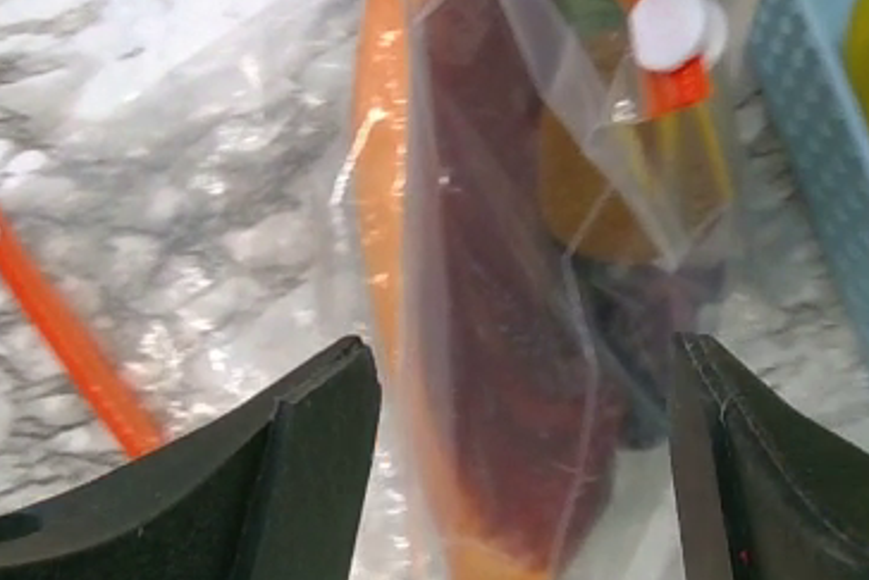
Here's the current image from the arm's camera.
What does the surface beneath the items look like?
It is a mottled white and grey surface that looks like marble or stone.

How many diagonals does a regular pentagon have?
Five

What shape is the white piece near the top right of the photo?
Round, like a disc

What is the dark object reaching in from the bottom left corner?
It is one of the gripper's black fingers.

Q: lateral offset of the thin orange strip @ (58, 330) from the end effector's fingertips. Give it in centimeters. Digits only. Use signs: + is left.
+18.2

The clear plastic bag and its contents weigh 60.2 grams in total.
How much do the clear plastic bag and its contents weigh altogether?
60.2 grams

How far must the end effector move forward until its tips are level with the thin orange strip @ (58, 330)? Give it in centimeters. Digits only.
11.8

